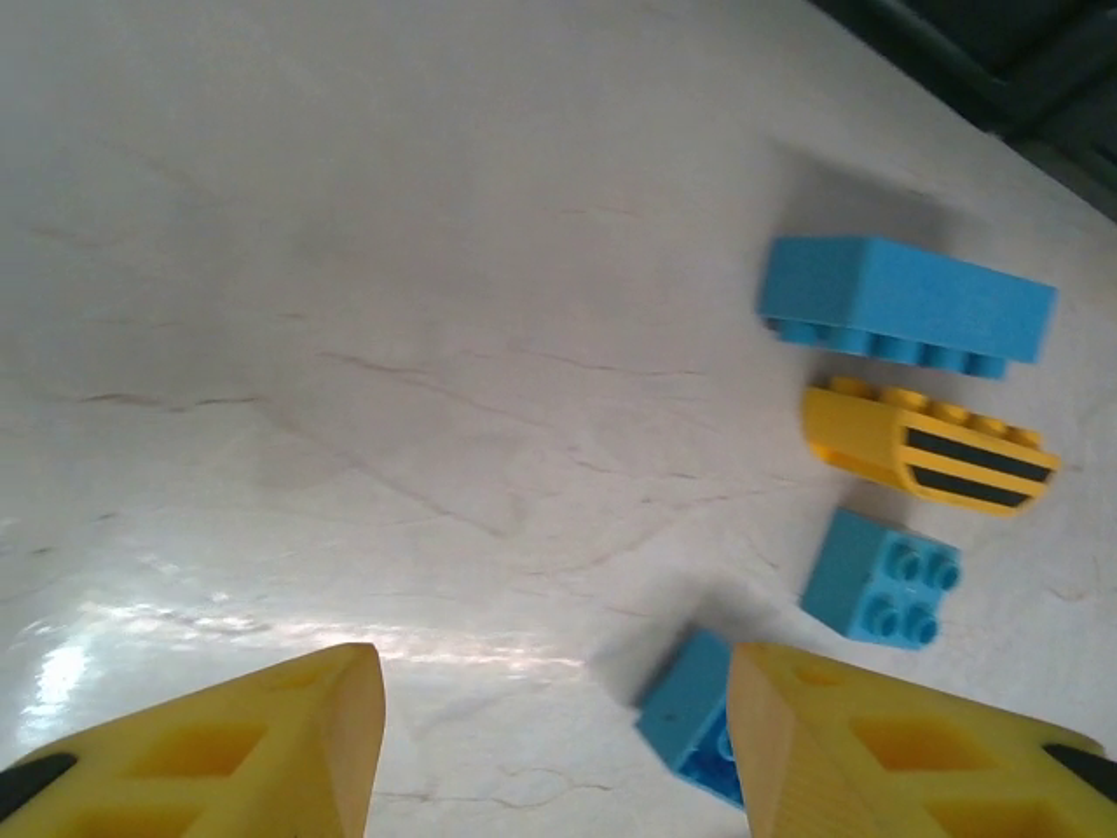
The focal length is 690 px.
**How wide is the long blue brick at (904, 306) where the fingers would close on it? Use a full sentence.**
Edge to edge, the long blue brick at (904, 306) spans 26 mm.

**How far off is the pale bench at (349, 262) from the striped yellow brick at (931, 449)? Use a full sentence.**
The distance of the striped yellow brick at (931, 449) from the pale bench is about 135 mm.

**Need to know how long the long blue brick at (904, 306) is before moving on. Use a full sentence.**
The span of the long blue brick at (904, 306) along its longest direction is 70 mm.

**Looking at this photo, what's the depth of the small blue brick at (882, 580)? Use a full sentence.**
The picture puts the small blue brick at (882, 580) at a depth of 180 mm.

**the depth at the pale bench? Use a full sentence.**
The distance from the camera to the pale bench is 131 mm.

